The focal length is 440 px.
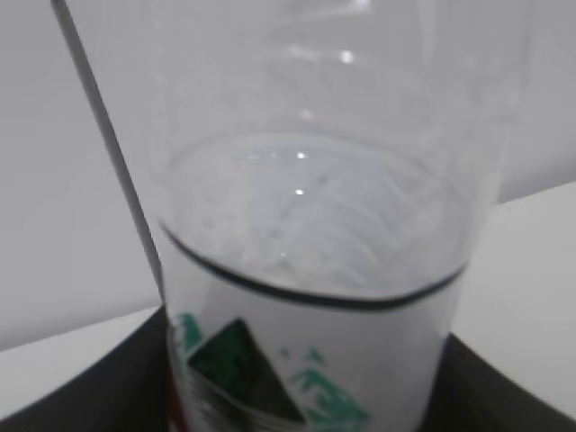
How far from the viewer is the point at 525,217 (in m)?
0.38

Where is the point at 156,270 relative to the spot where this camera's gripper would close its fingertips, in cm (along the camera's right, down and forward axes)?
(-10.5, 2.2, 22.7)

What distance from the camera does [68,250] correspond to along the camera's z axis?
0.32 metres

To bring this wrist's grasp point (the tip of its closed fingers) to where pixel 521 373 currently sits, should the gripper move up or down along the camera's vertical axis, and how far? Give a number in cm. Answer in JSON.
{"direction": "down", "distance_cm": 6.5}

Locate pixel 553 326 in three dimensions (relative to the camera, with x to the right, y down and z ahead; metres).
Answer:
(0.165, 0.078, 0.278)

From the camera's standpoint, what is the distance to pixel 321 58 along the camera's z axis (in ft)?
1.04

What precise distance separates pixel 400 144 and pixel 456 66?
7.4cm

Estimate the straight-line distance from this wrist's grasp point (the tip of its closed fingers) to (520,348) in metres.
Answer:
0.21

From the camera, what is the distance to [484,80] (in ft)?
1.16

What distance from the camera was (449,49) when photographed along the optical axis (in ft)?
1.09

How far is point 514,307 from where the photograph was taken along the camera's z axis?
296mm

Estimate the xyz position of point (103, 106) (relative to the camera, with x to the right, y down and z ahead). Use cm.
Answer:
(-11.6, -6.0, 28.2)

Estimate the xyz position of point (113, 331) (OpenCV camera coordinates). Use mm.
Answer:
(-130, 97, 333)

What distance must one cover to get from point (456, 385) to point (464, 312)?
0.782ft

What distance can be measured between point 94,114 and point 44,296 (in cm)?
14.7

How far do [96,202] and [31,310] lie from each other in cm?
10.4

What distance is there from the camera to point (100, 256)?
1.078 ft

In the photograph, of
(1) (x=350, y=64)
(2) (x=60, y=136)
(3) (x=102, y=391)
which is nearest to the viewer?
(3) (x=102, y=391)

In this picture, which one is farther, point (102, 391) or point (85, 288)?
point (85, 288)

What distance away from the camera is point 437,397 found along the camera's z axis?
89 millimetres

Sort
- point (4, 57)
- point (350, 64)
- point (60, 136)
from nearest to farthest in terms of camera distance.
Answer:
point (4, 57) → point (60, 136) → point (350, 64)

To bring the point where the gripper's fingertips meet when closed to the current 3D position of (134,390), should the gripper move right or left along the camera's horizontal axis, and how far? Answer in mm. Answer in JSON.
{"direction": "left", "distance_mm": 29}

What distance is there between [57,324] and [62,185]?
0.12 meters

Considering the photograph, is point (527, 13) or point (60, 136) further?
point (527, 13)

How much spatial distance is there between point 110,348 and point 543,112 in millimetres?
399

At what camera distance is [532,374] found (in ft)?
0.82
